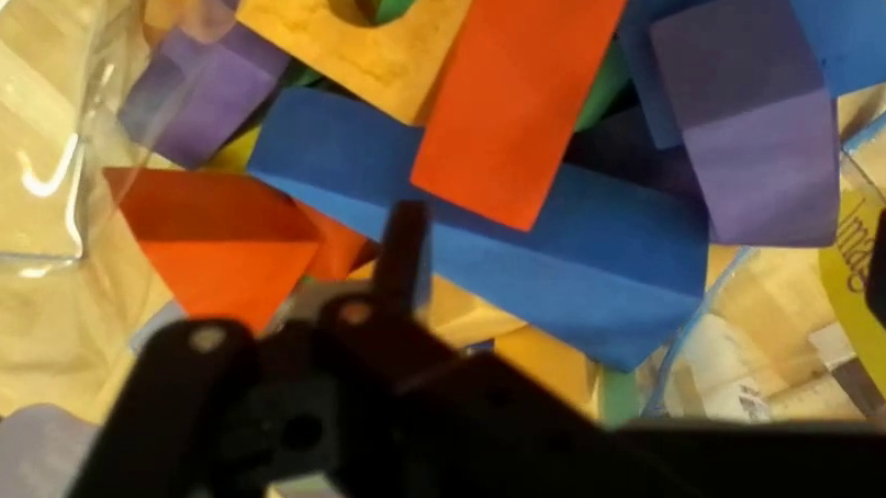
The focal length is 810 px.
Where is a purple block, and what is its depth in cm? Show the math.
Position in the image: (753, 124)
Opposite edges: (686, 154), (833, 97)
Size in the image = √((833 - 686)² + (154 - 97)²) = 158 px
Actual size ≈ 3.8 cm
Distance from the camera = focal length × actual size / size in the image = 810 × 3.8 / 158 = 19.5 cm
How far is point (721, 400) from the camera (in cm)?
37.2
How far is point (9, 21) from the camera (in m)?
0.388
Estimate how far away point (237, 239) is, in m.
0.273
